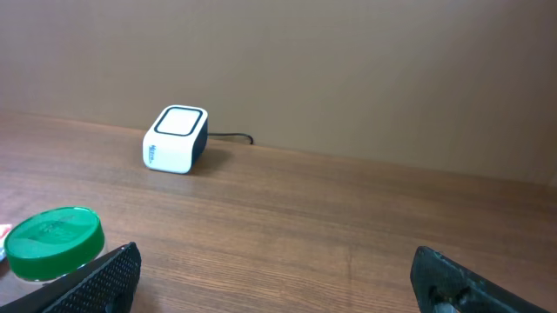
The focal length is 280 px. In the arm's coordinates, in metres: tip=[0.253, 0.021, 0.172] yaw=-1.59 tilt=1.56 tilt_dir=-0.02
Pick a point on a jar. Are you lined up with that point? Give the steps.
Jar: pixel (57, 242)
Going straight down, the gripper lands: below the image
Offset right in the image ~ -0.166 m
Offset up in the image ~ 0.099 m
Image right, in the arm's axes = (cos(yaw), sin(yaw)) = (cos(-1.59), sin(-1.59)) = (-0.019, -1.000)
Image up, in the arm's axes = (-sin(yaw), cos(yaw)) = (1.000, -0.019)
Move = offset right * image right + offset up * image up = -0.166 * (-0.019, -1.000) + 0.099 * (1.000, -0.019) = (0.102, 0.164) m
New position = tip + move = (0.253, 0.021) + (0.102, 0.164) = (0.355, 0.185) m
Distance to move = sqrt(0.102**2 + 0.164**2) = 0.193 m
Lined up (within 0.02 m)? 0.193 >= 0.02, so no
